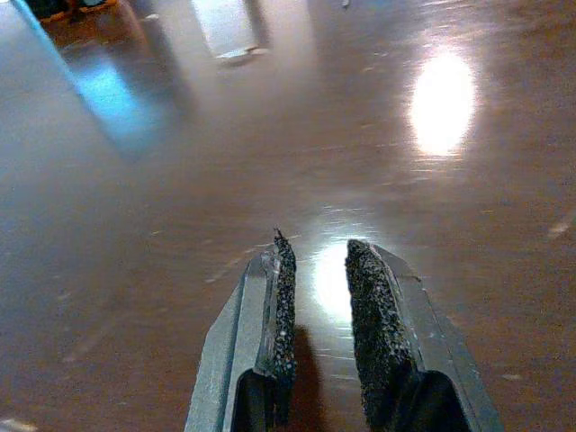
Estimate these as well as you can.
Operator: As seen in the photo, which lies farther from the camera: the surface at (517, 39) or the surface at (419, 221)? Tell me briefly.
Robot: My answer is the surface at (517, 39).
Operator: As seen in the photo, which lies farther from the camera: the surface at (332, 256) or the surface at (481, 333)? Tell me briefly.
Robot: My answer is the surface at (332, 256).
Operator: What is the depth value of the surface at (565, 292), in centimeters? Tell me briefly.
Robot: Depth: 10.5 cm.
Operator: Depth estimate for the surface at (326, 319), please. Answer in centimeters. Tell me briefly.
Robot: It's 11.1 cm away.
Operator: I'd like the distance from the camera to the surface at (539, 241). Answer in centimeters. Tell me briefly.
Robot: 11.7 cm or so.
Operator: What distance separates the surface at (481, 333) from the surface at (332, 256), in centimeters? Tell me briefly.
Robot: It's about 5.1 cm.
